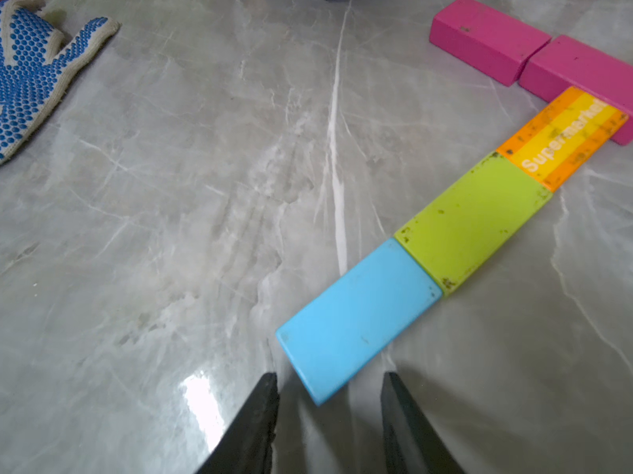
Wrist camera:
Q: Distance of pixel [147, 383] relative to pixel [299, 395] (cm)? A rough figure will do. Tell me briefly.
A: Close to 6 cm.
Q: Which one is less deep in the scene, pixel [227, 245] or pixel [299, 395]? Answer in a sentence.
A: Pixel [299, 395] is closest.
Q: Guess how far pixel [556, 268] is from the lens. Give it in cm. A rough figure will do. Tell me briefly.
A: 11 cm, roughly.
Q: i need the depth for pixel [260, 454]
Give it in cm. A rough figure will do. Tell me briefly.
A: 8 cm.
